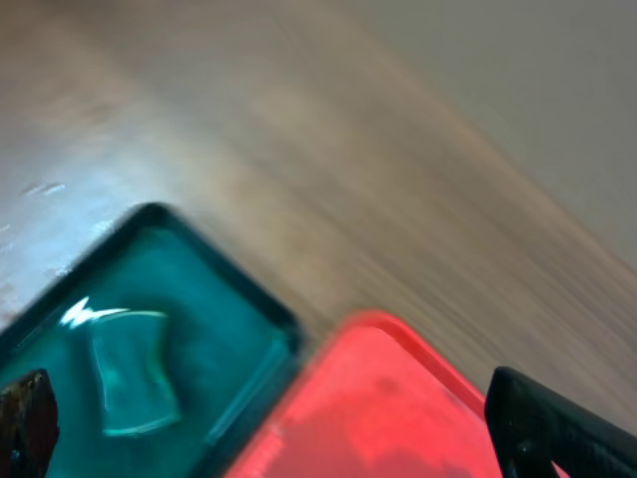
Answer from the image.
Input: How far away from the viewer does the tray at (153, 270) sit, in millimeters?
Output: Estimated at 386mm.
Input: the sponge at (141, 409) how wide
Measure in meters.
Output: The sponge at (141, 409): about 0.053m.
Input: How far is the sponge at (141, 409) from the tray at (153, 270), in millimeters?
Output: Estimated: 117mm.
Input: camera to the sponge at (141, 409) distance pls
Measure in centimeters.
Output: Its depth is about 34.7cm.
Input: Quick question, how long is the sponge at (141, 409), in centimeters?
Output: I'd put the sponge at (141, 409) at 9.7cm.
